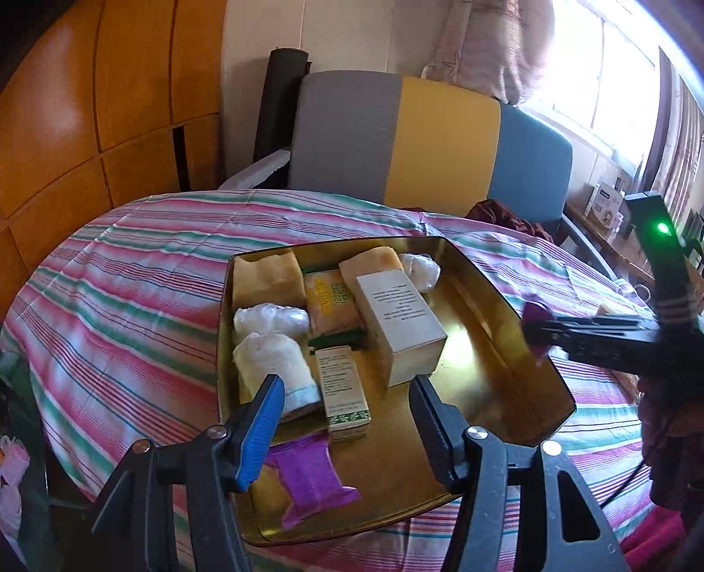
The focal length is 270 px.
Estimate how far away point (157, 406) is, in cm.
19.8
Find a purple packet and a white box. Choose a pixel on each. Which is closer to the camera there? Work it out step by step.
Purple packet: at (309, 477), depth ≈ 14.6 cm
White box: at (348, 416), depth ≈ 18.5 cm
Comparison: 14.6 < 18.5
Answer: purple packet
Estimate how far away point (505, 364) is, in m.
0.260
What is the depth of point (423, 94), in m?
0.717
